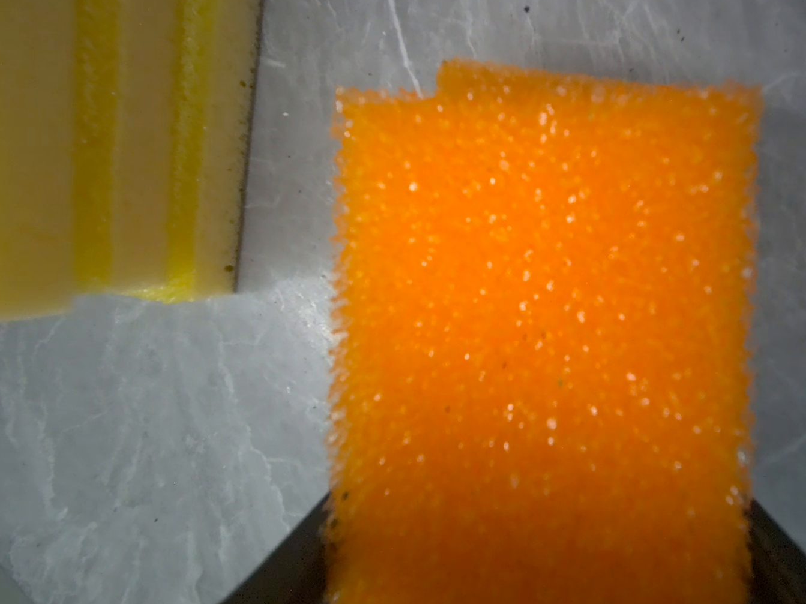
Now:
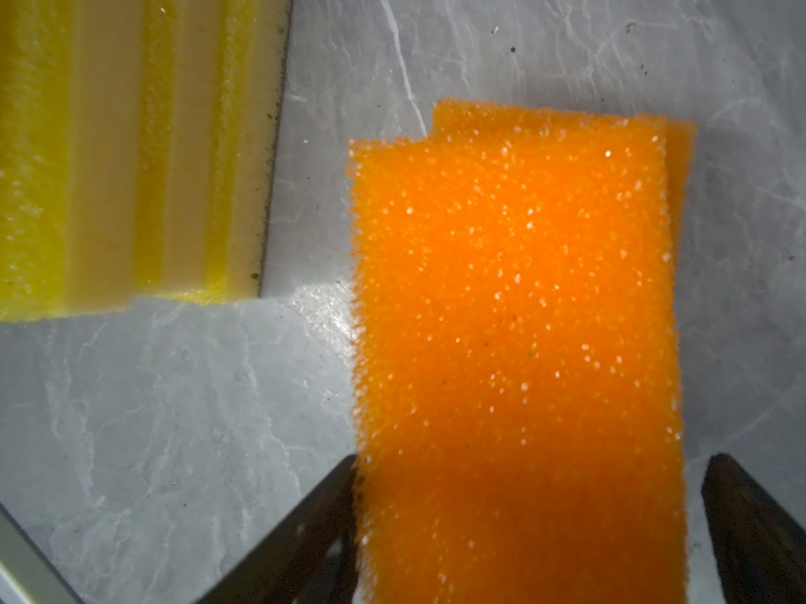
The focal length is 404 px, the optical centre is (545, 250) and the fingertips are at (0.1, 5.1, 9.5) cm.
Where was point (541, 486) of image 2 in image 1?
[565, 547]
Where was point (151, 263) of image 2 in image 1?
[97, 256]
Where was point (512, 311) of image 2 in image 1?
[540, 326]
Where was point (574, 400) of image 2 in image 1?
[612, 444]
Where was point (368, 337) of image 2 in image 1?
[352, 346]
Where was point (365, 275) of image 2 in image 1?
[351, 265]
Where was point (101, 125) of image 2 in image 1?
[21, 87]
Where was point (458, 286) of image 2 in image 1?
[471, 289]
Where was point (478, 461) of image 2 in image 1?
[485, 510]
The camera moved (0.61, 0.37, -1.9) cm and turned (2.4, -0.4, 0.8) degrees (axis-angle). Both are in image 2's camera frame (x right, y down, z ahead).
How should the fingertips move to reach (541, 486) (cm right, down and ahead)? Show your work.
Same point in image 1: (565, 547)
Lens distortion: small
Corrected for the turn = (565, 547) rotated by (-2.4, 0.4, -0.8) degrees = (573, 574)
Parallax in y = 574 - 486 = 88 px
Pixels from centre = 574 - 250 = 324 px
Depth = (focal length * move down - pixels from centre * move ahead) / parallax = (404 * 0.37 - 324 * (-1.9)) / 88 = (149.48 - (-615.6)) / 88 = 765.08 / 88 = 8.7 cm
Right of the camera: about -0.1 cm
Down from the camera: about 4.8 cm
From the fingertips = (right, down, depth) - fingertips = (-0.1, 4.8, 8.7) - (0.1, 5.1, 9.5) = (-0.2, -0.3, -0.8) cm
If I closed now, would that point be between the fingertips? yes
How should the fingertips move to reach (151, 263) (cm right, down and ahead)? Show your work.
Same point in image 1: (97, 256)
Lens distortion: small
Corrected for the turn = (97, 256) rotated by (-2.4, 0.4, -0.8) degrees = (103, 279)
Parallax in x = 103 - 151 = -48 px
Pixels from centre = 103 - 545 = -442 px
Depth = (focal length * move right - pixels from centre * move ahead) / parallax = (404 * 0.61 - (-442) * (-1.9)) / (-48) = (246.44 - 839.8) / (-48) = -593.36 / (-48) = 12.4 cm
Right of the camera = (x - centre x) * depth / focal length = (151 - 545) * 12.4 / 404 = -12.1 cm
Down from the camera = (y - centre y) * depth / focal length = (263 - 250) * 12.4 / 404 = 0.4 cm
From the fingertips = (right, down, depth) - fingertips = (-12.1, 0.4, 12.4) - (0.1, 5.1, 9.5) = (-12.2, -4.7, 2.9) cm
If I closed now, would that point be between the fingertips? no
